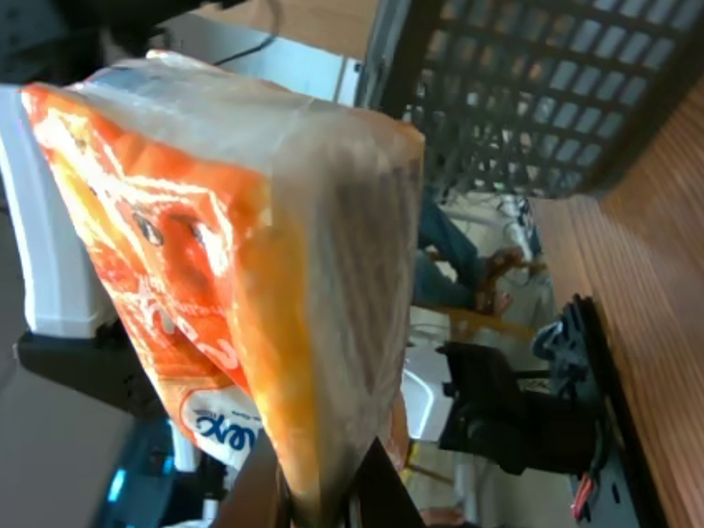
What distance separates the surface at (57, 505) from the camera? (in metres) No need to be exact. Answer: 4.12 m.
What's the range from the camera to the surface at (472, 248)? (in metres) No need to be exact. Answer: 2.78 m or so.
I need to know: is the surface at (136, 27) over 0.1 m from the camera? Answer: Yes.
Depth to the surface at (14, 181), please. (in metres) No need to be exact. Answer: It's roughly 0.32 m from the lens.
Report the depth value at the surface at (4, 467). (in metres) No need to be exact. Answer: I'd say 3.94 m.
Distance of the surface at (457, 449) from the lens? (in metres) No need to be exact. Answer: That's 0.44 m.
